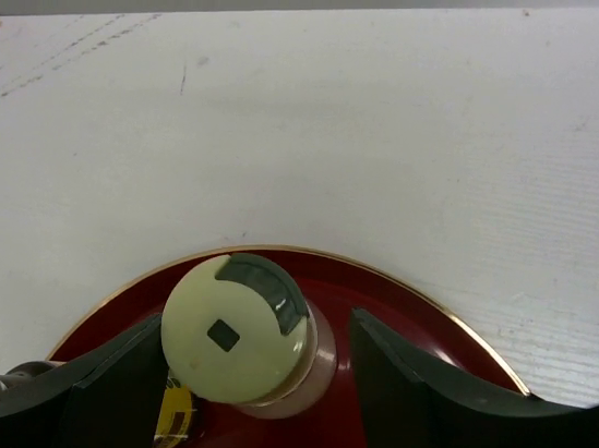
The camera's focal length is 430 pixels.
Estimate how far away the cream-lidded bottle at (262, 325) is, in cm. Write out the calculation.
True size ≈ 4.2 cm
Opposite edges: (195, 393), (299, 288)
Apparent size = sqrt((299 - 195)^2 + (393 - 288)^2) = 148 px
Distance from the camera = focal length * true size / apparent size = 430 * 4.2 / 148 = 12.2 cm
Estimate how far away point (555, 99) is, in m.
0.239
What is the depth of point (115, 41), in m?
0.352
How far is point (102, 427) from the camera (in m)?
0.091
